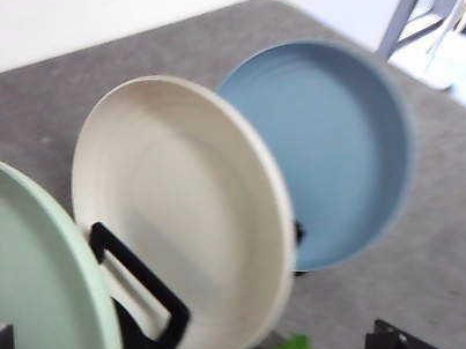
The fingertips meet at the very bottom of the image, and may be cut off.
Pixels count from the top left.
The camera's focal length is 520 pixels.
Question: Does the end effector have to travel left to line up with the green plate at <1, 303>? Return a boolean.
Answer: True

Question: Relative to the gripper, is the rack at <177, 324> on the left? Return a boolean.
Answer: True

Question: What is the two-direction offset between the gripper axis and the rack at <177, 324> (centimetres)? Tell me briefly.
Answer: Go 1.1 cm to the left and 12.0 cm down.

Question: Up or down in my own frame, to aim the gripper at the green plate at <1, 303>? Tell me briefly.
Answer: Go down.

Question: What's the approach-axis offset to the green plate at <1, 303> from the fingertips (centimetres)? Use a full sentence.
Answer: Depth-wise, along the approach, the green plate at <1, 303> lies in front of the fingers by 17.4 cm.

